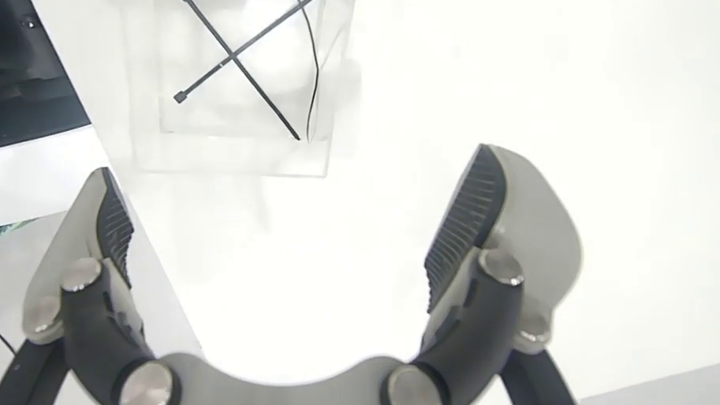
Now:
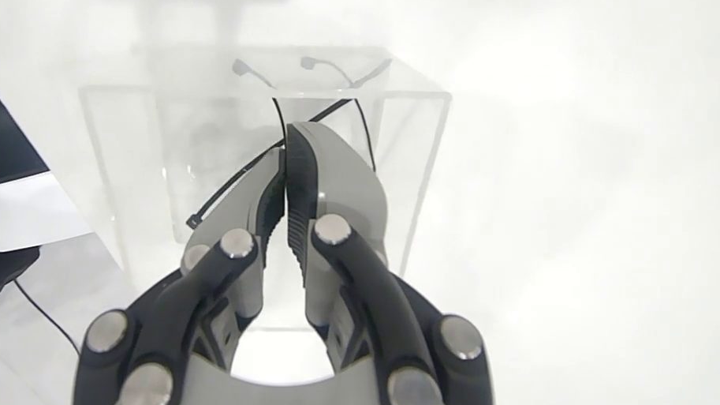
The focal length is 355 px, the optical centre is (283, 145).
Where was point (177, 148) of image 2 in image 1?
[167, 46]
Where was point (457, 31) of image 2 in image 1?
out of view
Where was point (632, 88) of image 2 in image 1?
[491, 18]
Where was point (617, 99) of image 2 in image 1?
[483, 26]
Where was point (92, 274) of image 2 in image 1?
hidden
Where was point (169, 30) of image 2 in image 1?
out of view
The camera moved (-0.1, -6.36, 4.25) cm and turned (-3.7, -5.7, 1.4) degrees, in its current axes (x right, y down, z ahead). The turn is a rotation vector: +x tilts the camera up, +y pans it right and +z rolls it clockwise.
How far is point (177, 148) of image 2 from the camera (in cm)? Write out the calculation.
Match in image 1: (167, 46)
Lens distortion: small
With the camera's turn undone = (167, 46) rotated by (3.7, 5.7, -1.4) degrees = (200, 26)
Parallax in y = 26 − 148 = -122 px
Pixels from centre = 26 − 145 = -119 px
Depth = (focal length × move down − pixels from centre × move ahead) / parallax = (355 × (-6.36) − (-119) × 4.25) / (-122) = (-2257.8 − (-505.75)) / (-122) = -1752.05 / (-122) = 14.4 cm
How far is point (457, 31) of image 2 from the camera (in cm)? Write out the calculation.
Match in image 1: out of view, so can't triangulate
Depth ≈ 12.3 cm
